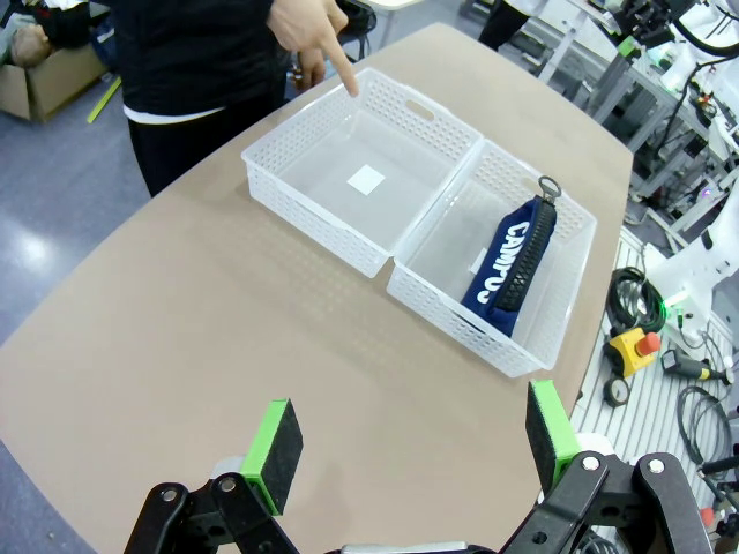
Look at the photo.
Prompt: Need depth of point 98,208 from the camera.
[1] 1147.8 centimeters [2] 143.2 centimeters [3] 573.5 centimeters [4] 286.6 centimeters
Response: 2

Prompt: Need to know the nearer one: point 572,270 or point 373,391.
[1] point 373,391 [2] point 572,270
Response: 1

Prompt: Give me the range from the camera to point 213,281.
[1] 156.0 centimeters [2] 289.0 centimeters [3] 45.5 centimeters [4] 84.2 centimeters
Response: 3

Prompt: i need the depth for point 40,277
[1] 38.0 centimeters [2] 225.5 centimeters [3] 124.6 centimeters [4] 68.8 centimeters
Response: 3

Prompt: Tell me: point 136,65 or point 183,481, which is nearer the camera?
[1] point 136,65 [2] point 183,481
Response: 2

